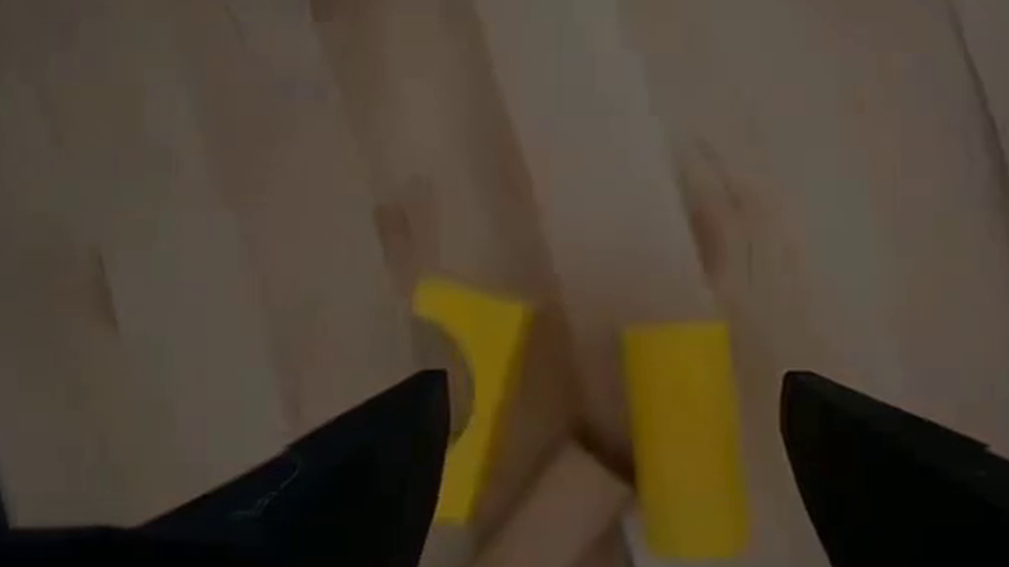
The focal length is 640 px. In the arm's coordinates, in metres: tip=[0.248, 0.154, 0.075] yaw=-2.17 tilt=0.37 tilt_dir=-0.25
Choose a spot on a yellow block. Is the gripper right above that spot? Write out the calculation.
Yellow block: pixel (678, 361)
Where the gripper would land: (630, 351)
Error right in the image ≈ 0.013 m
Error up in the image ≈ -0.002 m
Image right, in the arm's axes = (cos(yaw), sin(yaw)) = (cos(-2.17), sin(-2.17)) = (-0.564, -0.826)
Image up, in the arm's axes = (-sin(yaw), cos(yaw)) = (0.826, -0.564)
Move = error right × image right + error up × image up = 0.013 × (-0.564, -0.826) + (-0.002) × (0.826, -0.564) = (-0.009, -0.010) m
Goal = tip + move = (0.248, 0.154) + (-0.009, -0.010) = (0.239, 0.144) m
Length of the move = √((-0.009)² + (-0.010)²) = 0.013 m
Lined up (within 0.02 m)? 0.013 < 0.02, so yes
